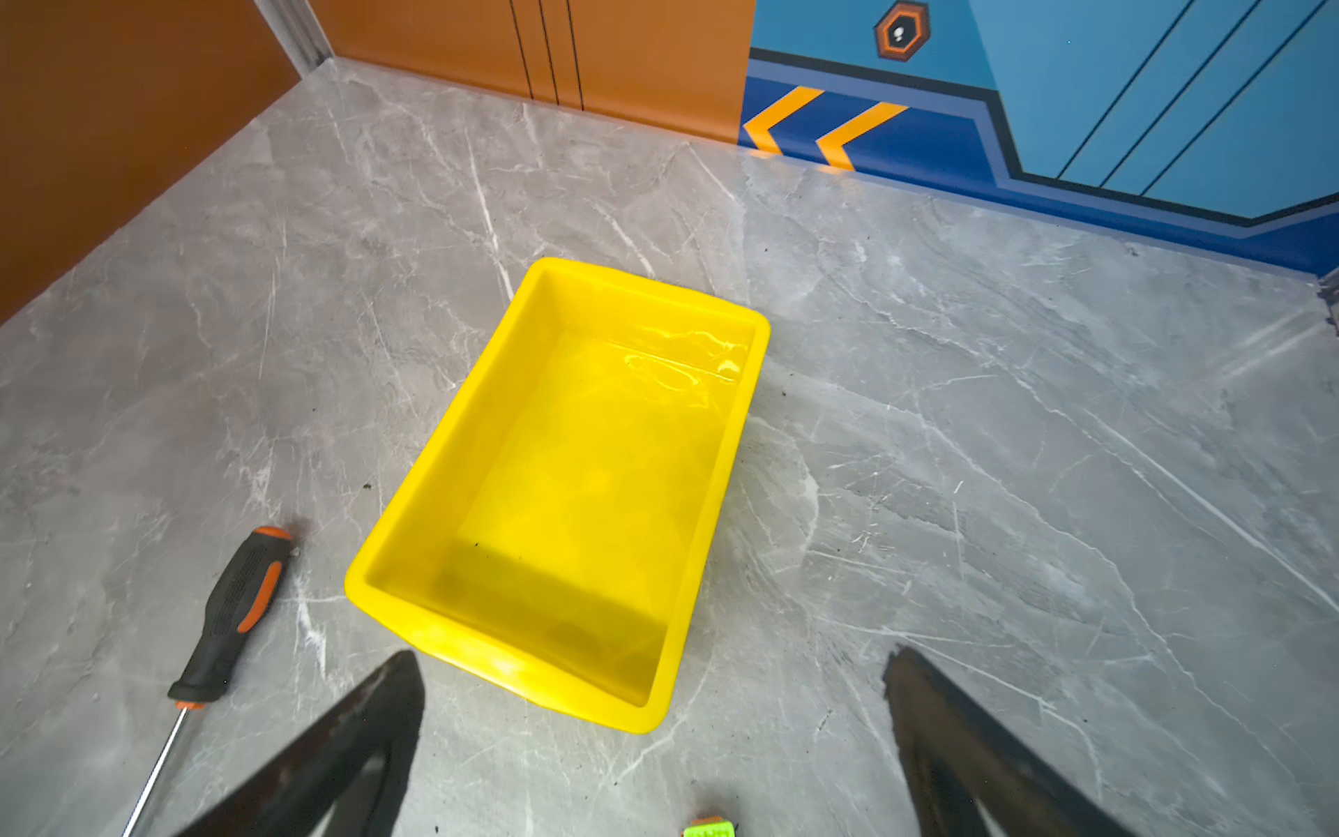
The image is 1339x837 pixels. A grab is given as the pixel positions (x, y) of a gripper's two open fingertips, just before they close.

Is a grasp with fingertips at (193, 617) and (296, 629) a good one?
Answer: Yes

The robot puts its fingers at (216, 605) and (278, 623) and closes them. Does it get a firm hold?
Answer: Yes

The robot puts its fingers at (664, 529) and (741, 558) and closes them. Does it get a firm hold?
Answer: Yes

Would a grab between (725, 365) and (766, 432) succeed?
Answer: No

